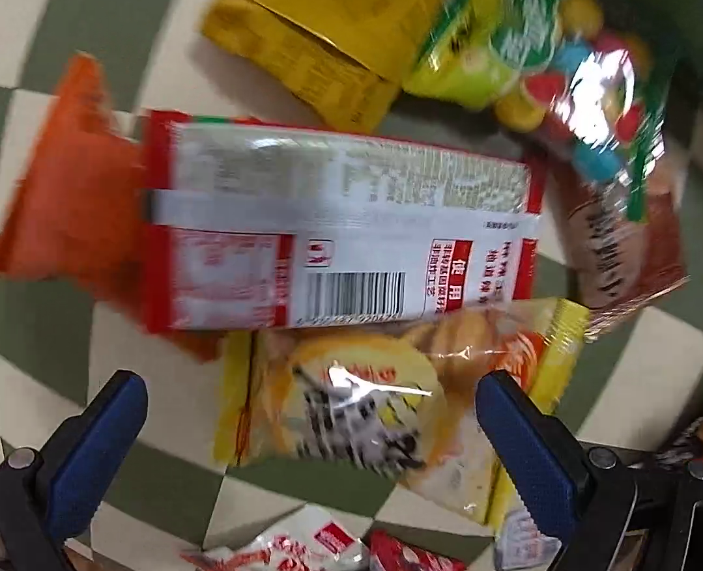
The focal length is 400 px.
Prompt: Straight-line distance, the spot at pixel column 612, row 94 to the spot at pixel column 206, row 109?
(a) 15.9 cm
(b) 29.4 cm
Response: a

Prompt: Say whether the spot at pixel column 607, row 96 is located less than 8 cm from the camera that shot this.
(a) Yes
(b) No
Response: b

Prompt: What depth does the camera see the spot at pixel column 156, row 59 at?
(a) 12.7 cm
(b) 27.9 cm
Response: a

Prompt: the camera and the spot at pixel column 612, row 94 more than 20 cm apart?
(a) Yes
(b) No
Response: b

